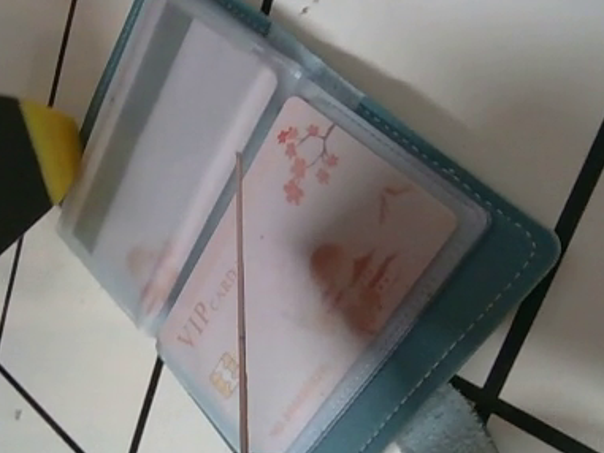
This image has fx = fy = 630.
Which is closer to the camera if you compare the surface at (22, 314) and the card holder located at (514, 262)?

Pretty sure it's the card holder located at (514, 262).

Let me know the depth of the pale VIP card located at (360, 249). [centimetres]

The depth is 15.3 centimetres.

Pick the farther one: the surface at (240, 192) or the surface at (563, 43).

That's the surface at (240, 192).

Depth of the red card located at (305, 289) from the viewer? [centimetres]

Looks like 16.1 centimetres.

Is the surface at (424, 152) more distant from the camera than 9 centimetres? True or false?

true

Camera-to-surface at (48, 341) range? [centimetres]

I'd estimate 24.7 centimetres.

